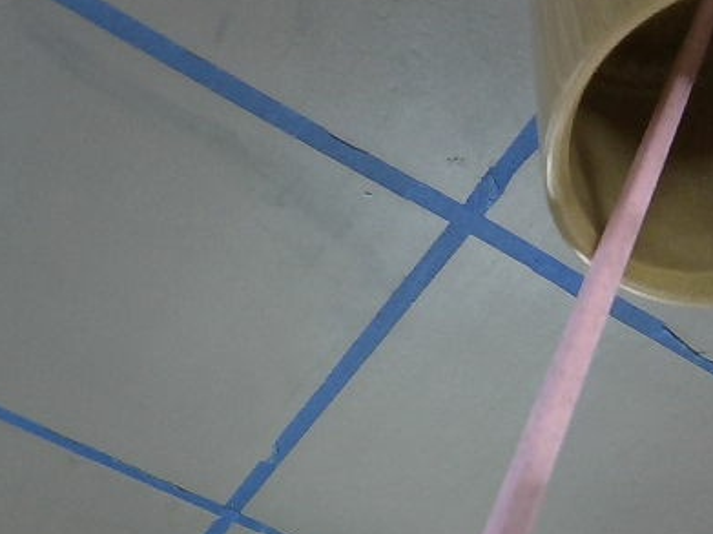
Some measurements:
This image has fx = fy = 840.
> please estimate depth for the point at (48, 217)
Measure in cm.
37.5 centimeters
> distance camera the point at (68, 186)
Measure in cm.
36.3 centimeters
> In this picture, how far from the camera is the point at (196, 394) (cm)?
43.2 centimeters
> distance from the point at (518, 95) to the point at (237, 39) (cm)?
10.6 centimeters
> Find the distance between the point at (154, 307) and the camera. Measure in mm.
399 millimeters
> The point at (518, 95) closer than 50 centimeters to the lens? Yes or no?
yes
